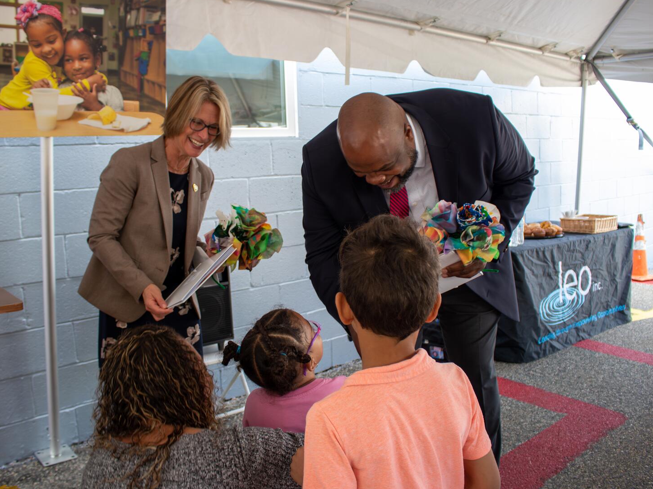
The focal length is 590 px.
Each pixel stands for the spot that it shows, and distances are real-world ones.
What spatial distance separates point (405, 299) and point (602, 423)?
227 centimetres

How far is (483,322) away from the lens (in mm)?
1862

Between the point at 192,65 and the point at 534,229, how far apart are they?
8.35 feet

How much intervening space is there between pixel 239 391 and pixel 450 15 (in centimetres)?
233

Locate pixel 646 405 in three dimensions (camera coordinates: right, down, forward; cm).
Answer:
(165, 83, 302)

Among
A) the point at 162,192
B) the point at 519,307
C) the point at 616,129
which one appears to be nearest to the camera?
the point at 162,192

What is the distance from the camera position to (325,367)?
3649 mm

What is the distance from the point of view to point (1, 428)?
8.29 ft

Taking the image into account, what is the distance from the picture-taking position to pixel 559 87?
4.94 meters

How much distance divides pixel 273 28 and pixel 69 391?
1.88 meters

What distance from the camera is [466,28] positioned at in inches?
130

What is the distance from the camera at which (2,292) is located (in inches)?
76.6

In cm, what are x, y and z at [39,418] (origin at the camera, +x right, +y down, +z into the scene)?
(-129, 79, 263)

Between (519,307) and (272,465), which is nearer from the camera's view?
(272,465)

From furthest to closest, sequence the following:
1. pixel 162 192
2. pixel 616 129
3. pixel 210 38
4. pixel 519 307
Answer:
pixel 616 129 > pixel 519 307 > pixel 210 38 > pixel 162 192

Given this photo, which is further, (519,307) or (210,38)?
(519,307)

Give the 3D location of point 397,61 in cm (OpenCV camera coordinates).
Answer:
(36, -92, 295)

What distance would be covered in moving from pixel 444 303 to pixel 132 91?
1.50 metres

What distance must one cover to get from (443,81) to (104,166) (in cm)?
243

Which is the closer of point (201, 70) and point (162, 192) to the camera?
point (162, 192)

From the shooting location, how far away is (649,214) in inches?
256

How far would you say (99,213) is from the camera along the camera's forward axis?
2.07 meters

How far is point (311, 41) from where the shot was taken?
256 cm
